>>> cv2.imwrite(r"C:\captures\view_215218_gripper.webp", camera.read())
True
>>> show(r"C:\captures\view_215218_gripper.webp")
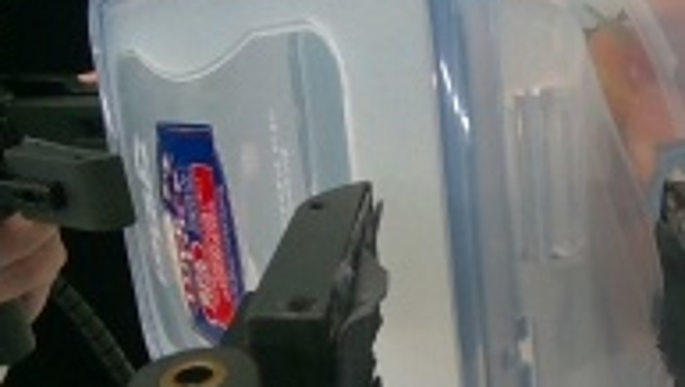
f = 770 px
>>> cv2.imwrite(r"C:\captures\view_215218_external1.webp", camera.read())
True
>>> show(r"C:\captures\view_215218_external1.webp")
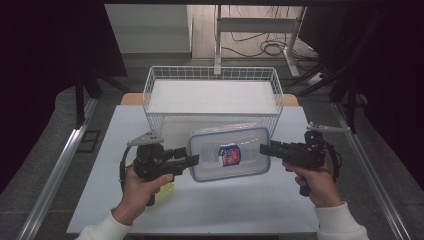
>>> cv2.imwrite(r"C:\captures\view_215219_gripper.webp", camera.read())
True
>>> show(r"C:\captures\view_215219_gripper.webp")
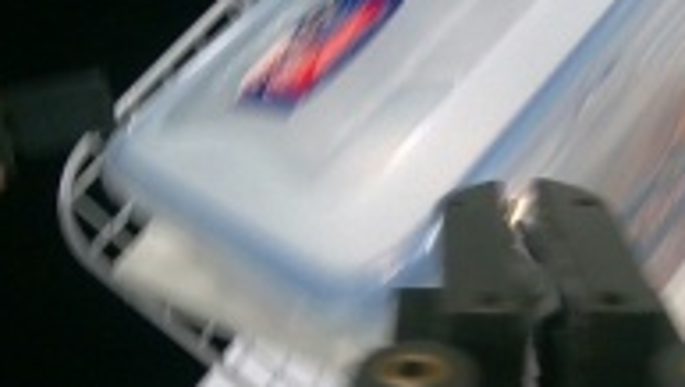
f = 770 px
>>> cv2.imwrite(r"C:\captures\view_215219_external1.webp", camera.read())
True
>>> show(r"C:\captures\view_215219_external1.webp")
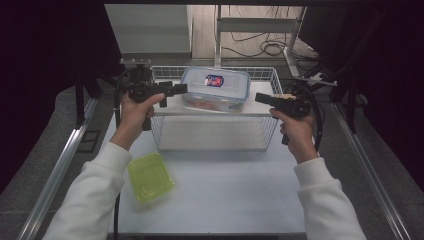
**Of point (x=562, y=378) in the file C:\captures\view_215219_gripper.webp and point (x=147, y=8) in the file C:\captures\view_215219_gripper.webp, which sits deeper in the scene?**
point (x=147, y=8) in the file C:\captures\view_215219_gripper.webp

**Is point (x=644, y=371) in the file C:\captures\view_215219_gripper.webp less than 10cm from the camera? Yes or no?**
yes

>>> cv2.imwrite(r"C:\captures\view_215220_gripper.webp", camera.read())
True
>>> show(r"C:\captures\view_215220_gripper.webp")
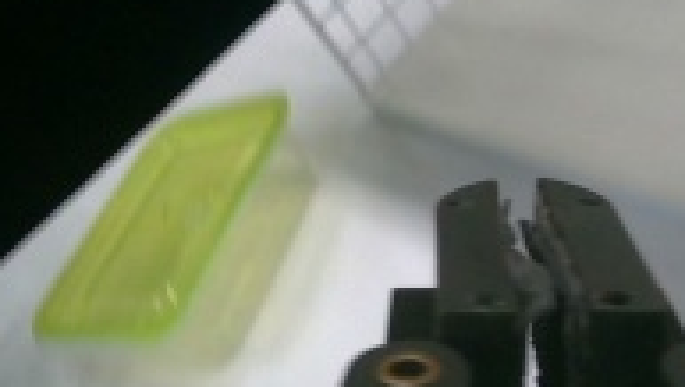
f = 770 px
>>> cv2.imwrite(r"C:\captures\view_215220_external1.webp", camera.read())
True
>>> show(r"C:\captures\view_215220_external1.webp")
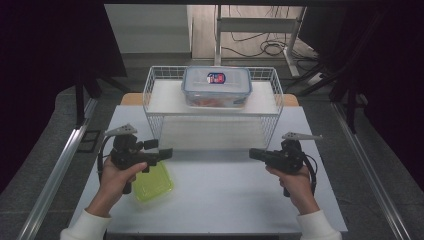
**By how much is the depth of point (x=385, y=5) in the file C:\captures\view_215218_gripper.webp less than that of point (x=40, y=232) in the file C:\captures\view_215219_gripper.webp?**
96.5cm

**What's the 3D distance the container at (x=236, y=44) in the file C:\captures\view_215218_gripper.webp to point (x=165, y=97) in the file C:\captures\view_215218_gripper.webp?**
5.3cm

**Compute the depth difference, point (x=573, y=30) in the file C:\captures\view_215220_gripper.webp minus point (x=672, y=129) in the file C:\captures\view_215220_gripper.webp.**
7.7cm

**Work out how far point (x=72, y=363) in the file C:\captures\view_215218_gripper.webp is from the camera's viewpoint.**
130.3cm

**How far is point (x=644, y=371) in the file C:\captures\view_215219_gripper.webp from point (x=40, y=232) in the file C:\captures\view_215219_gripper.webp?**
108.3cm

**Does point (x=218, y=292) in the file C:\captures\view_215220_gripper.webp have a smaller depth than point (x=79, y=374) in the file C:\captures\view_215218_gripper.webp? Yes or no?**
yes

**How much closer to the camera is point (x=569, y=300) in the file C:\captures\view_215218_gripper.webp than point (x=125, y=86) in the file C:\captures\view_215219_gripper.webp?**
109.6cm

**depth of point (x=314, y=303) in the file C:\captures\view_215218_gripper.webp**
7.5cm

